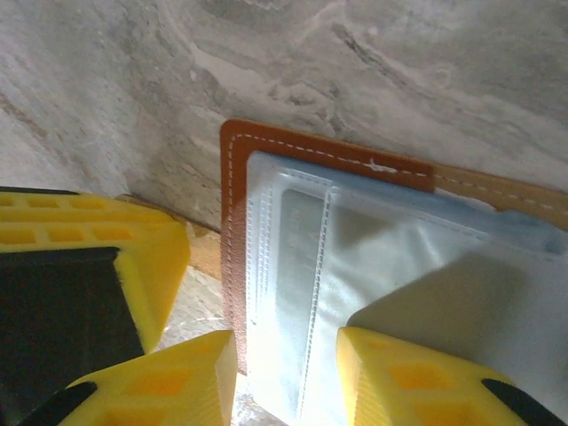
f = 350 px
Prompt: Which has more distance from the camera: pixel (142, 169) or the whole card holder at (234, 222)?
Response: pixel (142, 169)

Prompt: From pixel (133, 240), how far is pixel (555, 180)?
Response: around 10.2cm

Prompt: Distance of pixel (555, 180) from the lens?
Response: around 6.6cm

